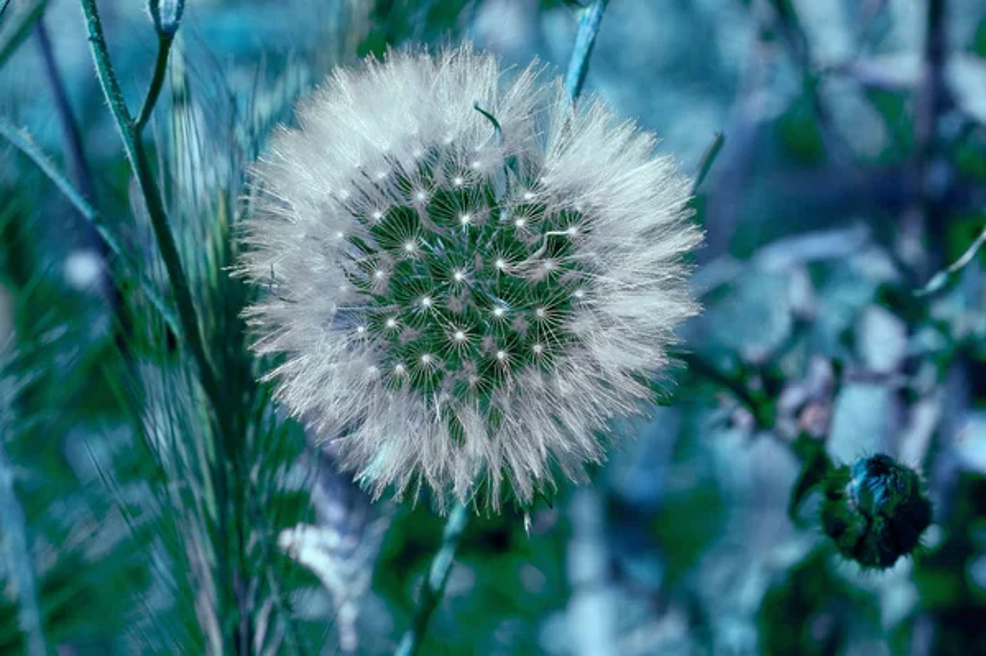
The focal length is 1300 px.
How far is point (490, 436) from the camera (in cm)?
13.0
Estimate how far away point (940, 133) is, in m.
0.20
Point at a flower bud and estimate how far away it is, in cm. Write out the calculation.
Location: (875, 510)
Endpoints: (858, 461), (893, 564)
Size in pixels = sqrt((893 - 858)^2 + (564 - 461)^2) = 109 px
True size: about 1.2 cm
Distance from the camera = focal length * true size / size in pixels = 1300 * 1.2 / 109 = 14.3 cm
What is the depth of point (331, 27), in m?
0.16
